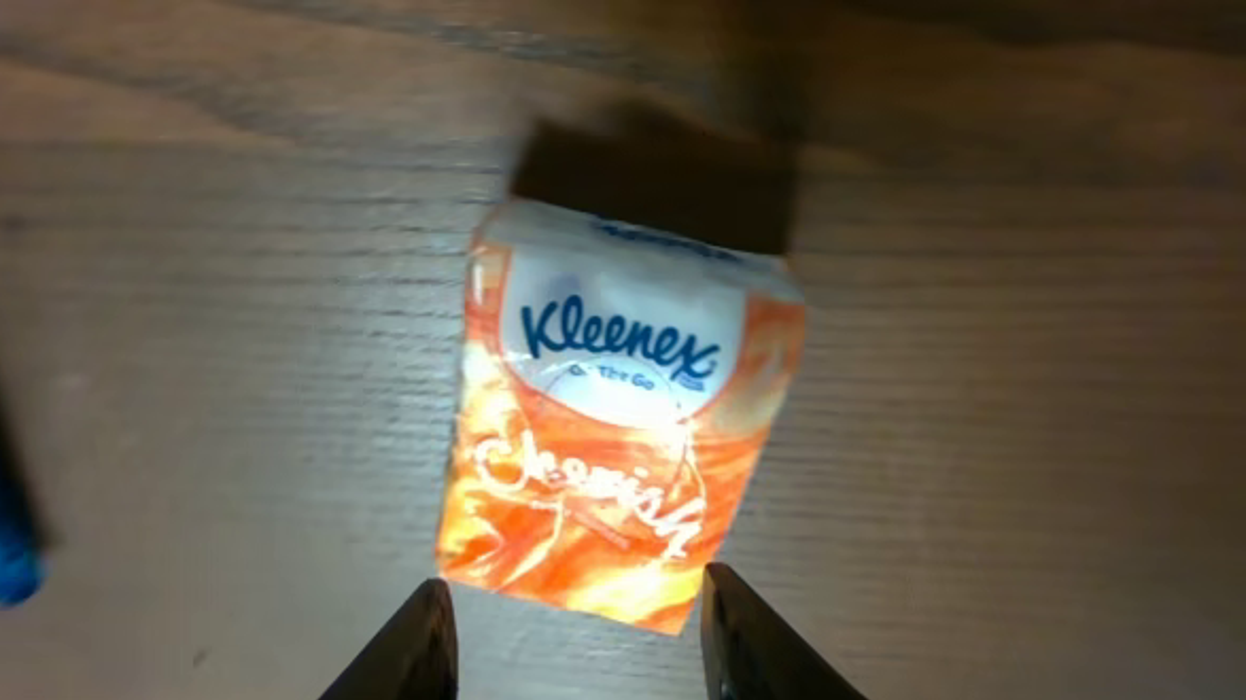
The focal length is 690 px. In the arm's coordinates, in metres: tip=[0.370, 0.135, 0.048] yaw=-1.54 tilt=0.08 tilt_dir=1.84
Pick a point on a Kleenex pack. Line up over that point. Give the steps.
Kleenex pack: pixel (618, 414)
Going straight down, the gripper lands at: (573, 514)
Error right in the image ~ 0.007 m
Error up in the image ~ 0.020 m
Image right, in the arm's axes = (cos(yaw), sin(yaw)) = (cos(-1.54), sin(-1.54)) = (0.031, -1.000)
Image up, in the arm's axes = (-sin(yaw), cos(yaw)) = (1.000, 0.031)
Move = error right * image right + error up * image up = 0.007 * (0.031, -1.000) + 0.020 * (1.000, 0.031) = (0.020, -0.006) m
Goal = tip + move = (0.370, 0.135) + (0.020, -0.006) = (0.390, 0.129) m
Distance to move = sqrt(0.020**2 + (-0.006)**2) = 0.021 m
Lined up already (within 0.02 m)? 0.021 >= 0.02, so no
